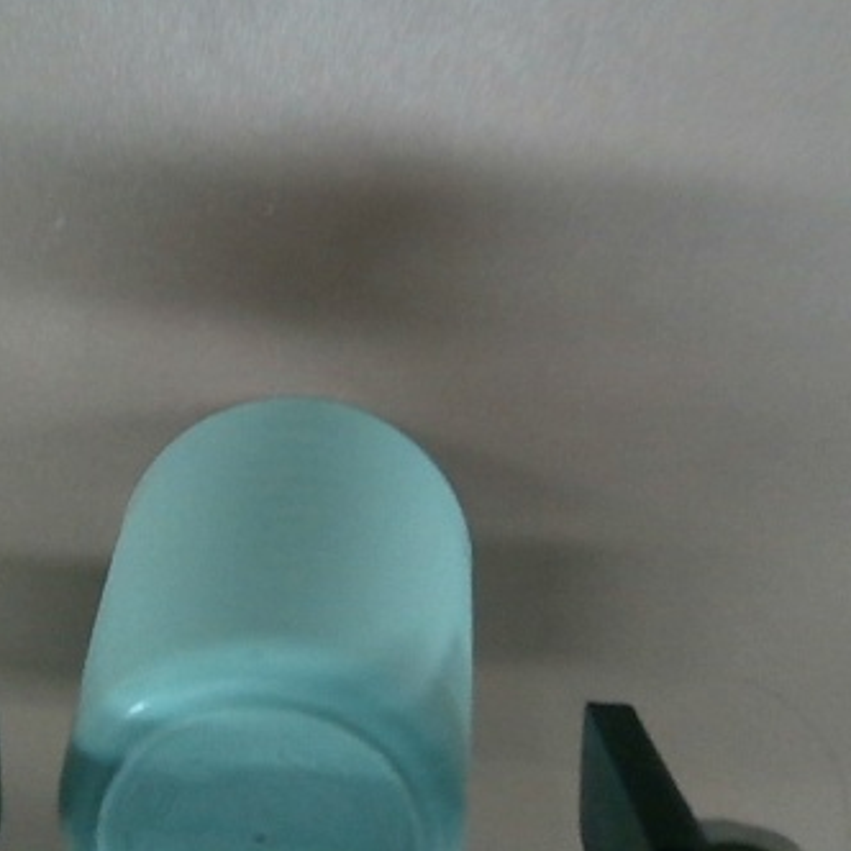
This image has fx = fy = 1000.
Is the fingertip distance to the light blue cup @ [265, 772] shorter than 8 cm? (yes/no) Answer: Yes
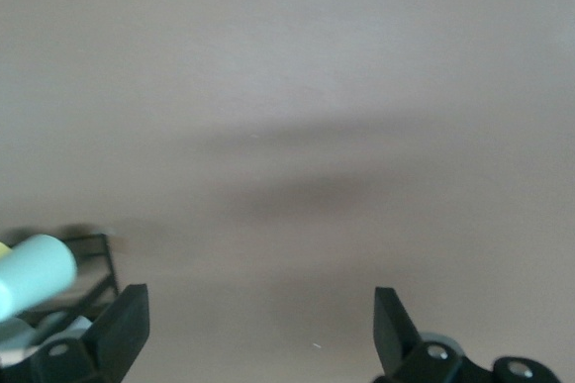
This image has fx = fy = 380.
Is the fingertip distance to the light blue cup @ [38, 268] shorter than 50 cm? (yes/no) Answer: Yes
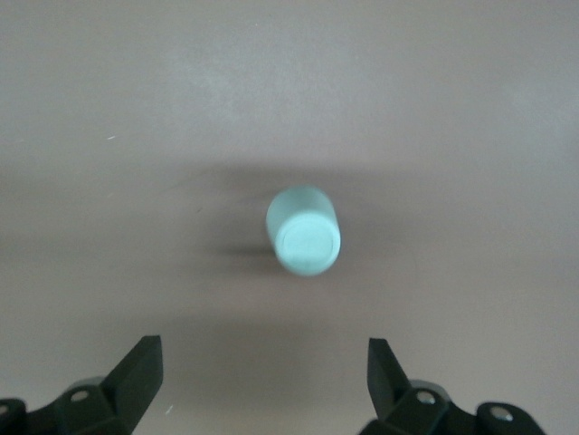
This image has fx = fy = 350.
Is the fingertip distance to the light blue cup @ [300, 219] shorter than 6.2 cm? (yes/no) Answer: No
